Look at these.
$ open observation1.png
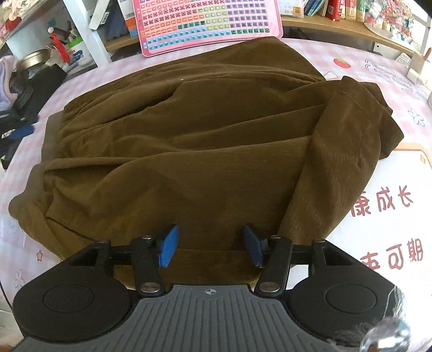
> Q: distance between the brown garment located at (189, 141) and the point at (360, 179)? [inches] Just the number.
6.6
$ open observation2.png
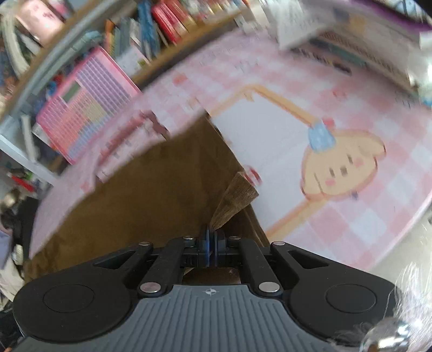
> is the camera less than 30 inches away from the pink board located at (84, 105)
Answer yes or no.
Yes.
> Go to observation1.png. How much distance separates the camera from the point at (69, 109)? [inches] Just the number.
11.8
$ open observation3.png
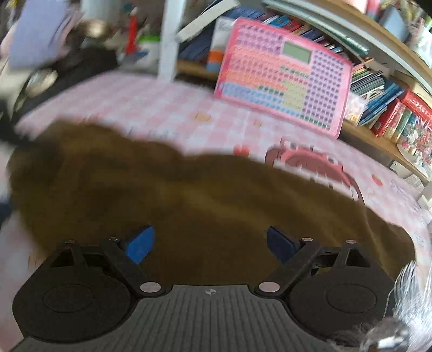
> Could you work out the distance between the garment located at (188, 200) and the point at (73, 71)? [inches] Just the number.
18.5
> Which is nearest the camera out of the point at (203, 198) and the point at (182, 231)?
point at (182, 231)
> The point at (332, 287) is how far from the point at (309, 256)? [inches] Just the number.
0.8
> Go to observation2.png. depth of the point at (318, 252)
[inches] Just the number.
5.8
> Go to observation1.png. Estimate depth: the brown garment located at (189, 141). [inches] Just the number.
8.1
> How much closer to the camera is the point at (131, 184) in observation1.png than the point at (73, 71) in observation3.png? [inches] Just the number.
7.3
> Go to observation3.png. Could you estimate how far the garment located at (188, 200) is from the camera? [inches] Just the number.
7.1
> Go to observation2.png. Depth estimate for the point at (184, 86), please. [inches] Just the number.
15.8
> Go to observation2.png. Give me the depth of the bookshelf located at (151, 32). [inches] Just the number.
18.7
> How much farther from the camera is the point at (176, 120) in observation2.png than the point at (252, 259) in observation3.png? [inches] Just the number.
7.5
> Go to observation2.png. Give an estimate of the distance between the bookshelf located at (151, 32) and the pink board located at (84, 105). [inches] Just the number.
11.7
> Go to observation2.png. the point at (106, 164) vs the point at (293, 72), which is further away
point at (106, 164)
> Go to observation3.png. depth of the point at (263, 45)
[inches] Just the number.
14.6
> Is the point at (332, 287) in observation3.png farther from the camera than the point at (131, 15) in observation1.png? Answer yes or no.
No.
